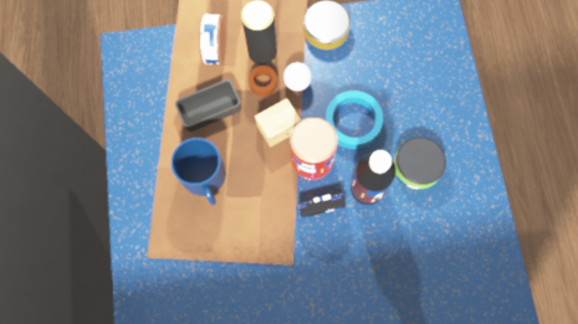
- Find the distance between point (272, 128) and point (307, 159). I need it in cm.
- 11.2 cm
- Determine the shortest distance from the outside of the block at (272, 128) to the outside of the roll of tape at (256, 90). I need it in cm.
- 3.9 cm
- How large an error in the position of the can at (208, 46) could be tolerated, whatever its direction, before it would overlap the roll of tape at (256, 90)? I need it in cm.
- 5.2 cm
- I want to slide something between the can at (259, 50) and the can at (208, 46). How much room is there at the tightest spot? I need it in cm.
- 4.2 cm
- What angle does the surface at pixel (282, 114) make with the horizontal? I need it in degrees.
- 0°
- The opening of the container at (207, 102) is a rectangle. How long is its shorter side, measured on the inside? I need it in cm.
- 4.8 cm
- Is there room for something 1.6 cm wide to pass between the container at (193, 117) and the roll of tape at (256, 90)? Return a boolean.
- true
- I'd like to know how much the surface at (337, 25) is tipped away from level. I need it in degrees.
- 0°
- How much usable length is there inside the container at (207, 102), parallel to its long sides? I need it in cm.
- 10.0 cm
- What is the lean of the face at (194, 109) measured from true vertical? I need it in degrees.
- 89°
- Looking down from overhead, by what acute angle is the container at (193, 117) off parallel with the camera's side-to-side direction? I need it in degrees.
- 24°
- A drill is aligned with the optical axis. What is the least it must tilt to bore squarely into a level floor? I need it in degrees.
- 17°
